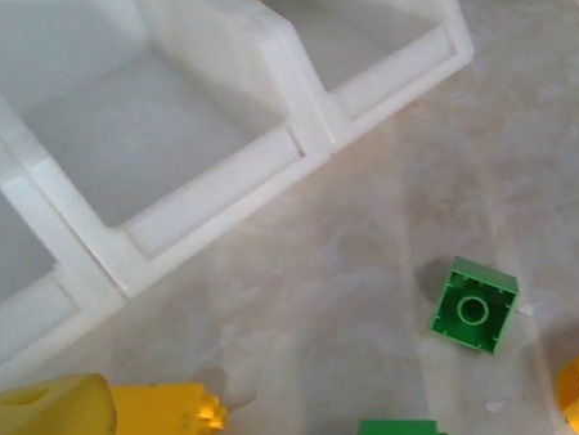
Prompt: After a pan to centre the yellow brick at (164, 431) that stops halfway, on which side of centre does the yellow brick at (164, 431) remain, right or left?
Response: left

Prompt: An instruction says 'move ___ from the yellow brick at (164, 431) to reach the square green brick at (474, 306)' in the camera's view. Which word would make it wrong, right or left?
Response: left

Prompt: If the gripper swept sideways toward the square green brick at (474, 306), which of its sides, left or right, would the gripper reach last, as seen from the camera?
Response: right

